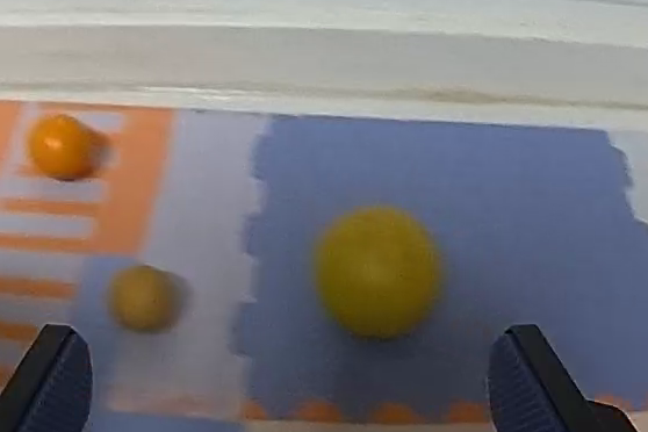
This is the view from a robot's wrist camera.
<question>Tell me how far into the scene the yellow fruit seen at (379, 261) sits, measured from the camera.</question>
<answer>25.0 cm</answer>
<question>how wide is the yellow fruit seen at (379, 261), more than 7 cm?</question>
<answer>no</answer>
